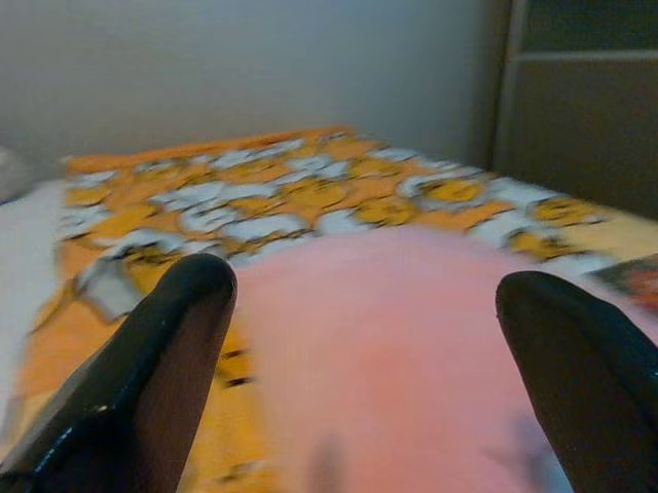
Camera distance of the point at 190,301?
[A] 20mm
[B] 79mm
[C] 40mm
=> B
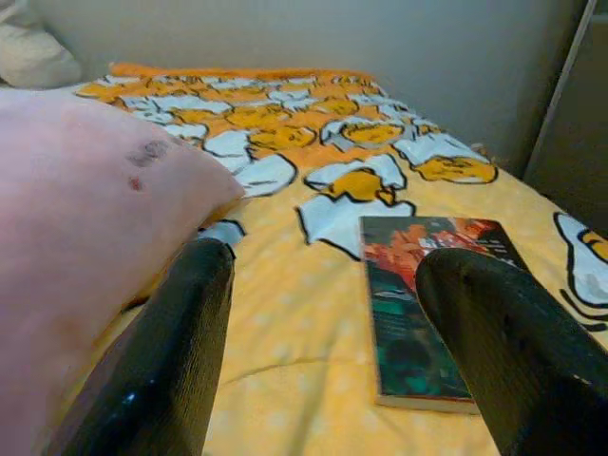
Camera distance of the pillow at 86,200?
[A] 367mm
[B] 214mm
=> B
